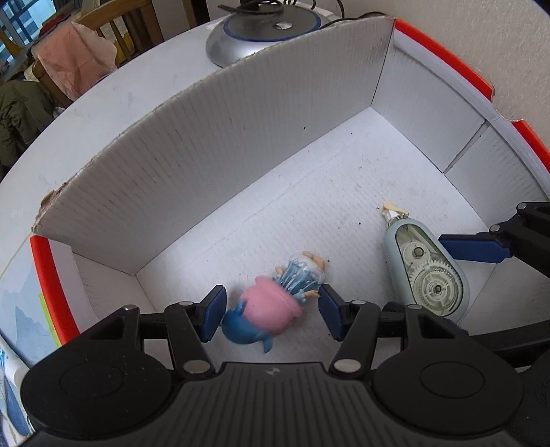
The surface at (180, 358) lies at roughly 6.3 cm from the camera.
In camera coordinates, the surface at (191, 149) has a depth of 13.6 cm.
The distance between the camera and the surface at (486, 308) comes out to 16.4 cm.
